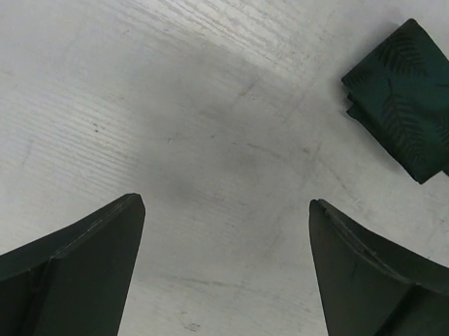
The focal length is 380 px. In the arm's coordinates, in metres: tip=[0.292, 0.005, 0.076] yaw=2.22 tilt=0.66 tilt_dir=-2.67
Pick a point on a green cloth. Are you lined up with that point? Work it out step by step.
Green cloth: at (432, 118)
Where the gripper would land if it went straight down: (214, 165)
Offset right in the image ≈ 0.105 m
Offset up in the image ≈ 0.029 m
Image right, in the arm's axes = (cos(yaw), sin(yaw)) = (cos(2.22), sin(2.22)) = (-0.605, 0.797)
Image up, in the arm's axes = (-sin(yaw), cos(yaw)) = (-0.797, -0.605)
Move = offset right × image right + offset up × image up = 0.105 × (-0.605, 0.797) + 0.029 × (-0.797, -0.605) = (-0.087, 0.066) m
Goal = tip + move = (0.292, 0.005) + (-0.087, 0.066) = (0.205, 0.071) m
Length of the move = √((-0.087)² + 0.066²) = 0.109 m
Lined up (within 0.02 m)? 0.109 ≥ 0.02, so no
